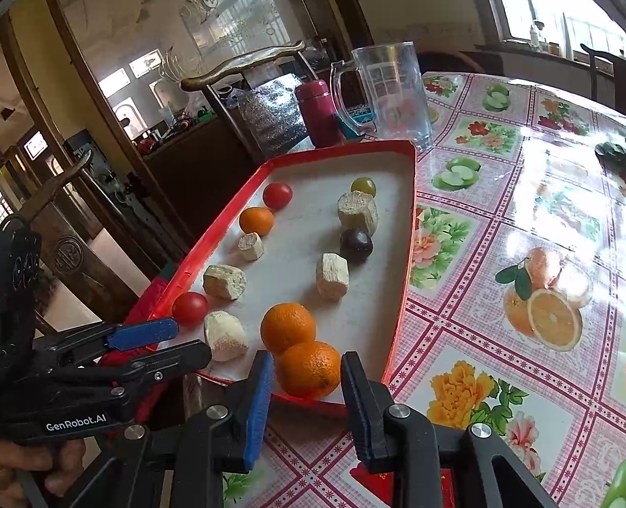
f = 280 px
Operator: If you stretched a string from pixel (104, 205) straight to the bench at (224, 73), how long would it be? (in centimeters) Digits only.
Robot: 47.4
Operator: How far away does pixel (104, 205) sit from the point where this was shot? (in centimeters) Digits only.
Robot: 58.7
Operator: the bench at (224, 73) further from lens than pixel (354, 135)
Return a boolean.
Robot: True
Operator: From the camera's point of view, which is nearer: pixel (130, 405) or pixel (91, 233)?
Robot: pixel (130, 405)
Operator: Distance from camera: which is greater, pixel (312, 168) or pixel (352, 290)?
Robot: pixel (312, 168)
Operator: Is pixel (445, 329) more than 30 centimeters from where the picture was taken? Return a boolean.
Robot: False
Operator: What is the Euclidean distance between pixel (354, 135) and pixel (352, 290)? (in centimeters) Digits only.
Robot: 31.7
